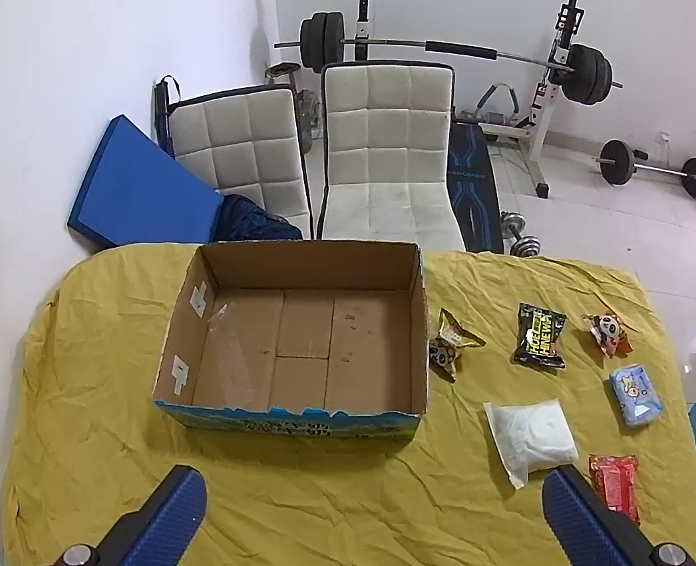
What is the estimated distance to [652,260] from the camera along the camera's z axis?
1.758 metres

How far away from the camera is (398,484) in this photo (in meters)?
0.486

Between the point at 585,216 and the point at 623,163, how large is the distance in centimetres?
52.8

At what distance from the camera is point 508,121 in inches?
87.45

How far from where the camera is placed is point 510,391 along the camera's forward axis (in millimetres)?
564

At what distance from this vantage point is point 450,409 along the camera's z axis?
1.808ft

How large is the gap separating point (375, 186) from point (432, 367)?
89.2cm

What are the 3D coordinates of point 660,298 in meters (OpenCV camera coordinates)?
(1.529, 0.012, 1.599)

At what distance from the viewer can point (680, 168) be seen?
2.225 meters

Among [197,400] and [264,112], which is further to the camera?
[264,112]

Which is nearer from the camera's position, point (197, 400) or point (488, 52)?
point (197, 400)

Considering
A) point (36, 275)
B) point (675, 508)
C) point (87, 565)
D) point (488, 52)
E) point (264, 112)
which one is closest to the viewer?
point (87, 565)

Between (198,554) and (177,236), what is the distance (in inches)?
30.77

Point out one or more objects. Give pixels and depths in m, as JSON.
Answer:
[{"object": "light blue tissue pack", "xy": [635, 395], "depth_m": 0.513}, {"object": "empty open cardboard box", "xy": [297, 339], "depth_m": 0.624}, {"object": "blue mat", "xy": [138, 194], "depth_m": 0.875}, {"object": "white pouch", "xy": [529, 437], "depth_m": 0.471}, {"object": "red packet", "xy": [617, 483], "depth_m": 0.439}, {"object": "panda packet", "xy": [607, 333], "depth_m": 0.568}]

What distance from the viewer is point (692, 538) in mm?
376

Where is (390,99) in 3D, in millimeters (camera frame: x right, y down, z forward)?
(121, -573, 1181)

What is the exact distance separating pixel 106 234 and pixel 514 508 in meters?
0.922

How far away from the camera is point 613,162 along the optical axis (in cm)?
207.8
